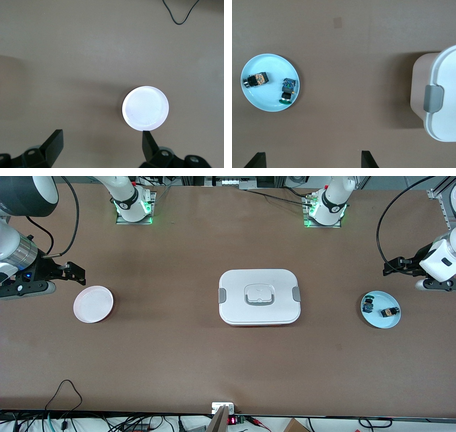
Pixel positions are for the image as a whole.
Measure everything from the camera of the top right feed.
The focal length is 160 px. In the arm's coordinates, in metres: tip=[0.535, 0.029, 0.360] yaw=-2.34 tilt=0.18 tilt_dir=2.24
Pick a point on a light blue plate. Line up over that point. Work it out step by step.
Light blue plate: at (269, 102)
Going straight down, the gripper lands at: (324, 82)
Gap right in the picture ~ -0.183 m
Gap up in the picture ~ -0.064 m
Picture right, in the arm's axes = (cos(yaw), sin(yaw)) = (cos(-2.34), sin(-2.34)) = (-0.696, -0.718)
Picture up, in the arm's axes = (-sin(yaw), cos(yaw)) = (0.718, -0.696)
Move = gap right * picture right + gap up * picture up = -0.183 * (-0.696, -0.718) + (-0.064) * (0.718, -0.696) = (0.081, 0.176) m
New position = tip + move = (0.535, 0.029) + (0.081, 0.176) = (0.616, 0.205) m
Distance to move = sqrt(0.081**2 + 0.176**2) = 0.194 m
Lined up before moving (within 0.02 m)? 0.194 >= 0.02, so no
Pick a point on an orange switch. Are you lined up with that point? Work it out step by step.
Orange switch: at (256, 80)
Going straight down, the gripper lands at: (324, 82)
Gap right in the picture ~ -0.204 m
Gap up in the picture ~ 0.017 m
Picture right, in the arm's axes = (cos(yaw), sin(yaw)) = (cos(-2.34), sin(-2.34)) = (-0.696, -0.718)
Picture up, in the arm's axes = (-sin(yaw), cos(yaw)) = (0.718, -0.696)
Move = gap right * picture right + gap up * picture up = -0.204 * (-0.696, -0.718) + 0.017 * (0.718, -0.696) = (0.154, 0.135) m
New position = tip + move = (0.535, 0.029) + (0.154, 0.135) = (0.689, 0.164) m
Distance to move = sqrt(0.154**2 + 0.135**2) = 0.205 m
Lined up (within 0.02 m)? 0.205 >= 0.02, so no
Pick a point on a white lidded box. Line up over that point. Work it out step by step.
White lidded box: at (440, 96)
Going straight down, the gripper lands at: (324, 82)
Gap right in the picture ~ 0.269 m
Gap up in the picture ~ -0.006 m
Picture right, in the arm's axes = (cos(yaw), sin(yaw)) = (cos(-2.34), sin(-2.34)) = (-0.696, -0.718)
Picture up, in the arm's axes = (-sin(yaw), cos(yaw)) = (0.718, -0.696)
Move = gap right * picture right + gap up * picture up = 0.269 * (-0.696, -0.718) + (-0.006) * (0.718, -0.696) = (-0.192, -0.189) m
New position = tip + move = (0.535, 0.029) + (-0.192, -0.189) = (0.343, -0.160) m
Distance to move = sqrt((-0.192)**2 + (-0.189)**2) = 0.269 m
Lined up before moving (within 0.02 m)? 0.269 >= 0.02, so no
